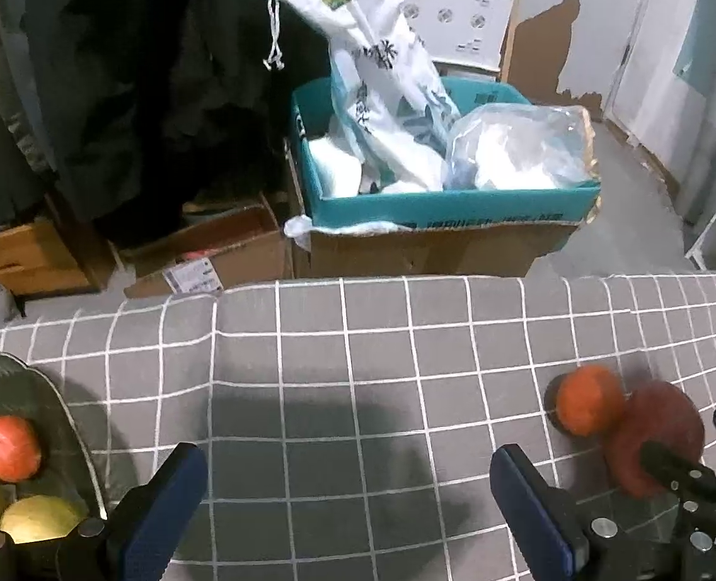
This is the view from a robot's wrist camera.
> Where in the image do you see a red fruit, and how far from the camera (in centimetres)? Don't guess: give NOT_FOUND if it isn't shown.
(x=658, y=432), 16.0 centimetres
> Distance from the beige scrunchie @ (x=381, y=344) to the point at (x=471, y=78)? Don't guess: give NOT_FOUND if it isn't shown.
NOT_FOUND
> Give the pixel coordinates of the teal box. Don't guess: give NOT_FOUND if it isn't shown.
(x=450, y=211)
